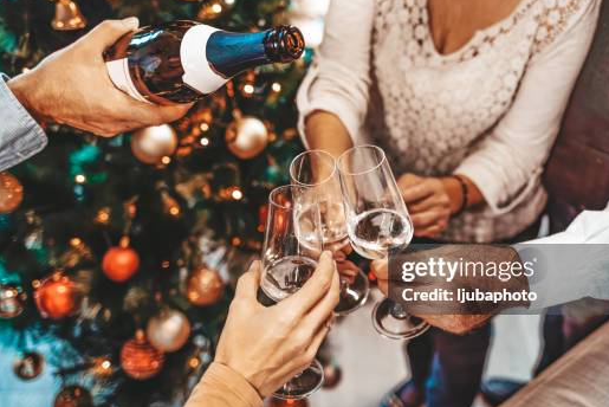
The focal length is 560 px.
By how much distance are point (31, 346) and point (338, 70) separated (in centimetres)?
122

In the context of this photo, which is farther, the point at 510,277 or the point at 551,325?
the point at 551,325

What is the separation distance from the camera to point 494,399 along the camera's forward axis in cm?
166

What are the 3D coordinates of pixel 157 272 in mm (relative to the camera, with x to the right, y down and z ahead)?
(-360, 170, 1399)

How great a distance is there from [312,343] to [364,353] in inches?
41.9

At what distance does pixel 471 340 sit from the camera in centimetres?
143

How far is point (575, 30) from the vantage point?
1.05m

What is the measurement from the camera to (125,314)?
1503 mm

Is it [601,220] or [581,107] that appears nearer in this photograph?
[601,220]

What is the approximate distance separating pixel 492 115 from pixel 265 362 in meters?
0.75

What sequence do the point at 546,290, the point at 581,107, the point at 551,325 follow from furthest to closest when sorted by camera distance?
the point at 551,325, the point at 581,107, the point at 546,290

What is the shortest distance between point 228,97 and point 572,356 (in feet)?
2.96

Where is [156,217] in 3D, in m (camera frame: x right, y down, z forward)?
(-0.35, 0.03, 1.36)

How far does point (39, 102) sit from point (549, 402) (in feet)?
3.19

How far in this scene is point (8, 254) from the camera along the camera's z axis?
132 centimetres

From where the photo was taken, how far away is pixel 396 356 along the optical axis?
1.77 m

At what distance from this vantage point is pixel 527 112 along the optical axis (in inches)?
45.2

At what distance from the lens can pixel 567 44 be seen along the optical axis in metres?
1.07

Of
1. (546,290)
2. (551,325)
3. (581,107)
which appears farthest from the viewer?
(551,325)

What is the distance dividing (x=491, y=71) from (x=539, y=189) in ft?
1.16

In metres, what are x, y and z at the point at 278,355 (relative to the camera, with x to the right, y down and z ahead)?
(-0.03, 0.20, 0.73)

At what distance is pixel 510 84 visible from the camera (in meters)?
1.13

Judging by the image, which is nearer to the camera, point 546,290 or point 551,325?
point 546,290
